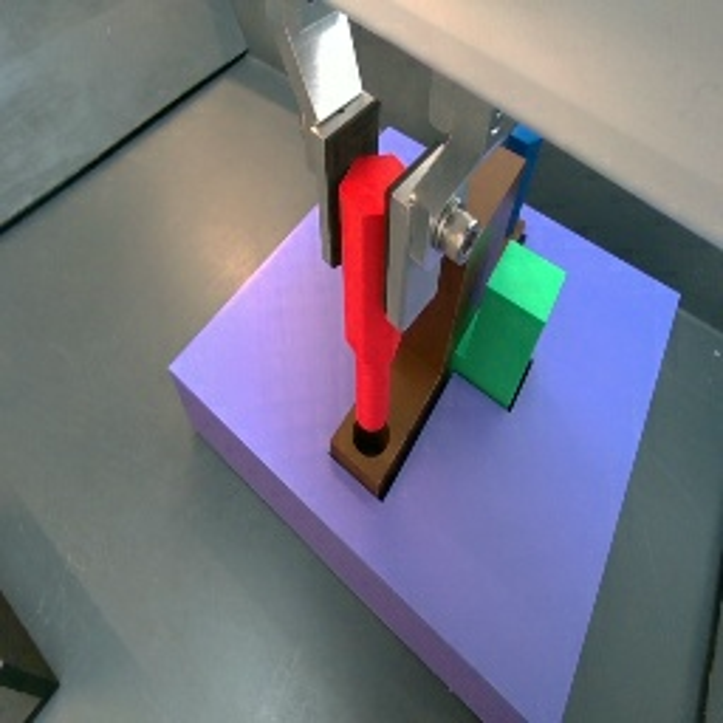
(1) Could you check if the spot at pixel column 617, row 687 is closer to the camera than 40 centimeters?
[A] Yes
[B] No
Solution: A
(2) Tell me the distance from the viewpoint to the spot at pixel column 622, row 667.
[A] 95.2 centimeters
[B] 47.5 centimeters
[C] 190.8 centimeters
[D] 23.7 centimeters
Solution: D
(3) Report the depth value at the spot at pixel column 136, row 46.
[A] 178.2 centimeters
[B] 43.4 centimeters
[C] 111.3 centimeters
[D] 69.5 centimeters
Solution: B
(4) What distance is the spot at pixel column 715, row 264 from the camera at?
[A] 32.7 centimeters
[B] 71.0 centimeters
Solution: A
(5) The spot at pixel column 216, row 184 or the spot at pixel column 204, row 402: which one is farther away from the camera?
[A] the spot at pixel column 204, row 402
[B] the spot at pixel column 216, row 184
Solution: B
(6) What's the camera depth reading for the spot at pixel column 591, row 252?
[A] 30.1 centimeters
[B] 14.7 centimeters
Solution: A
(7) Estimate the real-world distance between the spot at pixel column 591, row 252 and the spot at pixel column 136, row 46.
[A] 44.0 centimeters
[B] 189.9 centimeters
[C] 91.4 centimeters
Solution: A
(8) How far is the spot at pixel column 617, row 687 from the spot at pixel column 216, row 184?
[A] 63.6 centimeters
[B] 40.5 centimeters
Solution: B
